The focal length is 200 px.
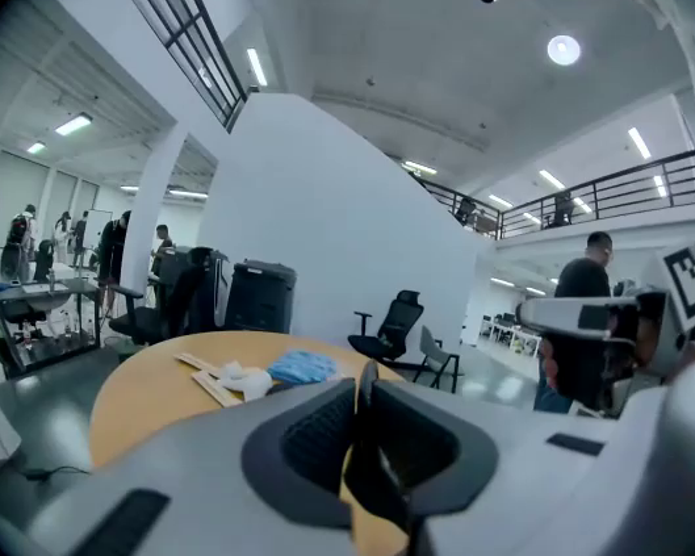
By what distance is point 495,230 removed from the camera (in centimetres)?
403.1

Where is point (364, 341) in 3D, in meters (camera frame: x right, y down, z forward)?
(0.179, 0.685, 2.079)

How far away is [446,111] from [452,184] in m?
3.13

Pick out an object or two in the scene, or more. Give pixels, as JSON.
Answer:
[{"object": "calculator", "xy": [371, 452]}]

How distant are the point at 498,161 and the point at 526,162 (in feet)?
3.26

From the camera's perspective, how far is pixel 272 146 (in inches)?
89.24

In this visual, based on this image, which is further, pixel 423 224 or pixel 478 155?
pixel 478 155

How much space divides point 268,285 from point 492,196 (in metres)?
8.08

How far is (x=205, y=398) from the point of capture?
0.40 meters

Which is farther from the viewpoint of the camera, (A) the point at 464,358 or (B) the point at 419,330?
(A) the point at 464,358

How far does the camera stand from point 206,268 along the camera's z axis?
135.0cm

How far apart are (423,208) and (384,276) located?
1079 mm

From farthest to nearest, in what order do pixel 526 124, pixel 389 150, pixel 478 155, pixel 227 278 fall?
pixel 389 150 > pixel 478 155 > pixel 526 124 > pixel 227 278

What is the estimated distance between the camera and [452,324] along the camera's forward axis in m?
2.48

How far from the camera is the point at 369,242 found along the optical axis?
2380 mm

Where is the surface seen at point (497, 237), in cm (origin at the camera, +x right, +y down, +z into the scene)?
(364.0, -102.9, 403.0)

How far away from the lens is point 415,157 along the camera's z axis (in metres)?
6.00

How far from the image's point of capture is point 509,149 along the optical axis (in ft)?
12.33
